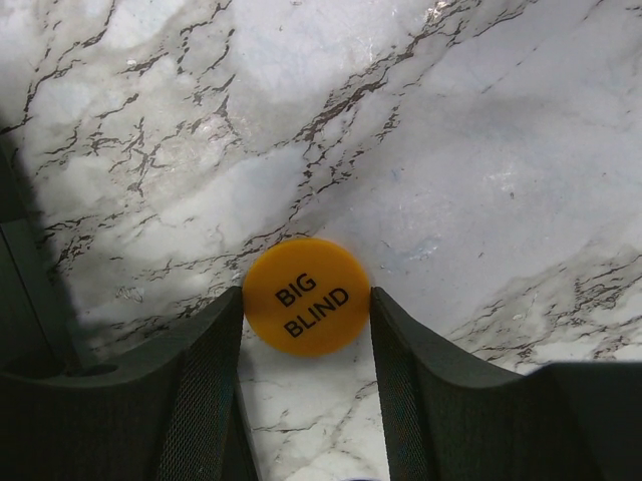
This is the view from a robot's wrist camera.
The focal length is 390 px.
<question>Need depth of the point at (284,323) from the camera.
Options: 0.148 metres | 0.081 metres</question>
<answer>0.148 metres</answer>
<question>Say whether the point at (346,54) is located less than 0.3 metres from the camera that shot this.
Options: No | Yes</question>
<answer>Yes</answer>
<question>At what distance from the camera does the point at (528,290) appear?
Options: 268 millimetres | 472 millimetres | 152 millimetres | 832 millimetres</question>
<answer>152 millimetres</answer>
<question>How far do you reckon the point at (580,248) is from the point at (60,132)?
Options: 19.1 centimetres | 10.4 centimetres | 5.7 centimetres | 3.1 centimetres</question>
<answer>19.1 centimetres</answer>
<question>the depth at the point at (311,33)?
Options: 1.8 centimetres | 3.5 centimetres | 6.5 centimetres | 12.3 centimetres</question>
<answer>12.3 centimetres</answer>
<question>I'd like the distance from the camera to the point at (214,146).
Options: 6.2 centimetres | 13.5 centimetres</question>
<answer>13.5 centimetres</answer>
